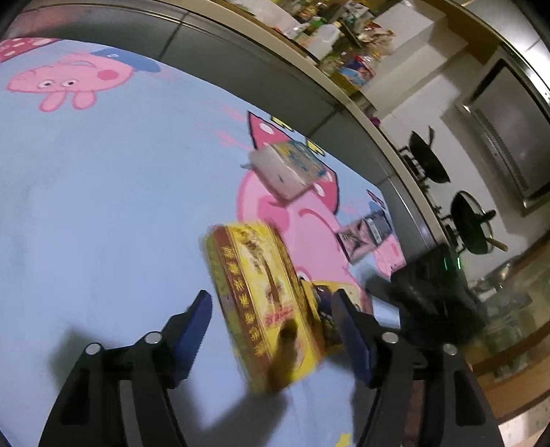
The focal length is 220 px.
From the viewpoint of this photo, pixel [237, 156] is 9.6 inches away.
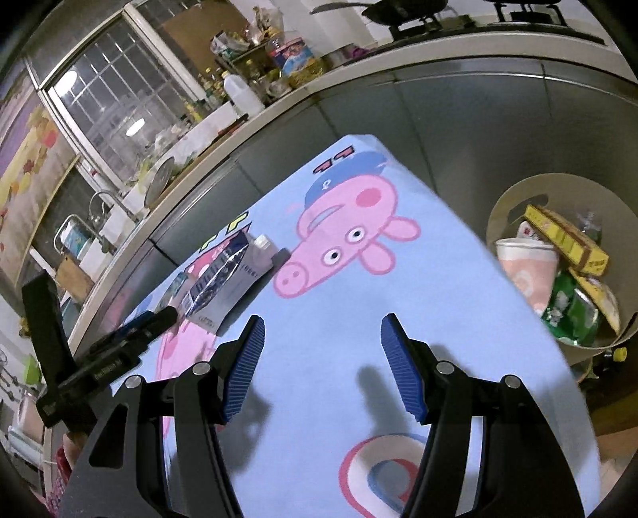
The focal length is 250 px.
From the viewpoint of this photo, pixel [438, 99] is 16.4 inches away.
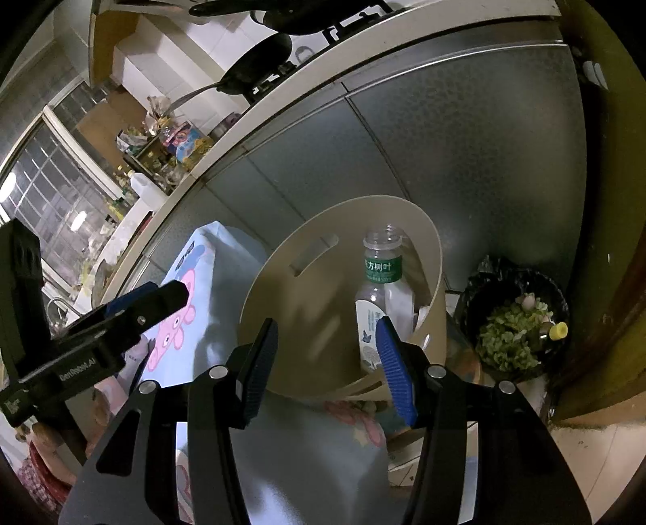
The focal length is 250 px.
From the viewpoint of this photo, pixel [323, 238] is 12.2 inches away.
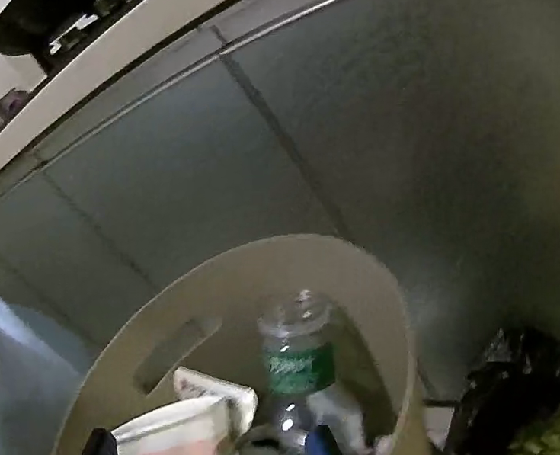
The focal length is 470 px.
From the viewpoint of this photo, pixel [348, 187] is 18.6 inches away.
